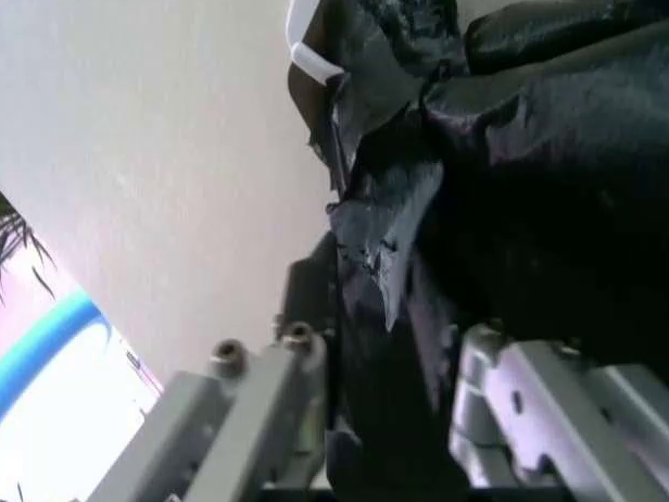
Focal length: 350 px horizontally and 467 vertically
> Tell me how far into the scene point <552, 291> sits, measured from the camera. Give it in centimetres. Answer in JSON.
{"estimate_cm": 11}
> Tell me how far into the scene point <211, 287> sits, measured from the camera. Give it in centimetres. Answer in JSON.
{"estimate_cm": 35}
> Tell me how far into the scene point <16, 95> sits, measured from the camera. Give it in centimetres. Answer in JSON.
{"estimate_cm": 39}
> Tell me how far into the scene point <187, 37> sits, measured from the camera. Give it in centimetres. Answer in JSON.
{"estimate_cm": 22}
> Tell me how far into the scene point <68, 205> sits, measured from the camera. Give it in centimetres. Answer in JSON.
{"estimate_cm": 46}
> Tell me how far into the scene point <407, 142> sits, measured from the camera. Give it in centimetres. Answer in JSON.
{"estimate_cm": 11}
